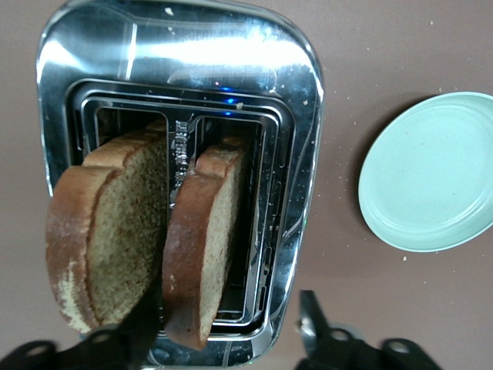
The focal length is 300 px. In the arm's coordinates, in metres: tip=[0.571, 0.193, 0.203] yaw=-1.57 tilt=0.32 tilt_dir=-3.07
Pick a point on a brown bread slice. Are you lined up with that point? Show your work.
Brown bread slice: pixel (201, 229)
Where the gripper would land: (231, 264)
Error right in the picture ≈ -0.010 m
Error up in the picture ≈ 0.054 m
Picture right, in the arm's axes = (cos(yaw), sin(yaw)) = (cos(-1.57), sin(-1.57)) = (0.001, -1.000)
Picture up, in the arm's axes = (-sin(yaw), cos(yaw)) = (1.000, 0.001)
Move = error right * picture right + error up * picture up = -0.010 * (0.001, -1.000) + 0.054 * (1.000, 0.001) = (0.054, 0.010) m
Goal = tip + move = (0.571, 0.193) + (0.054, 0.010) = (0.625, 0.203) m
Distance to move = sqrt(0.054^2 + 0.010^2) = 0.055 m
Lined up (within 0.02 m)? 0.055 >= 0.02, so no
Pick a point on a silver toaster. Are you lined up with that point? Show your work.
Silver toaster: pixel (208, 67)
Where the gripper would land: (231, 264)
Error right in the picture ≈ -0.006 m
Error up in the picture ≈ 0.119 m
Picture right, in the arm's axes = (cos(yaw), sin(yaw)) = (cos(-1.57), sin(-1.57)) = (0.001, -1.000)
Picture up, in the arm's axes = (-sin(yaw), cos(yaw)) = (1.000, 0.001)
Move = error right * picture right + error up * picture up = -0.006 * (0.001, -1.000) + 0.119 * (1.000, 0.001) = (0.119, 0.006) m
Goal = tip + move = (0.571, 0.193) + (0.119, 0.006) = (0.690, 0.199) m
Distance to move = sqrt(0.119^2 + 0.006^2) = 0.119 m
Lined up (within 0.02 m)? 0.119 >= 0.02, so no
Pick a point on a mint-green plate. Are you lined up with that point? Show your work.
Mint-green plate: pixel (425, 192)
Where the gripper would land: (231, 264)
Error right in the picture ≈ 0.237 m
Error up in the picture ≈ -0.034 m (measured in the arm's xy plane; from this camera angle, the point appears above the landing spot)
Picture right, in the arm's axes = (cos(yaw), sin(yaw)) = (cos(-1.57), sin(-1.57)) = (0.001, -1.000)
Picture up, in the arm's axes = (-sin(yaw), cos(yaw)) = (1.000, 0.001)
Move = error right * picture right + error up * picture up = 0.237 * (0.001, -1.000) + (-0.034) * (1.000, 0.001) = (-0.034, -0.237) m
Goal = tip + move = (0.571, 0.193) + (-0.034, -0.237) = (0.537, -0.044) m
Distance to move = sqrt((-0.034)^2 + (-0.237)^2) = 0.239 m
Lined up (within 0.02 m)? 0.239 >= 0.02, so no
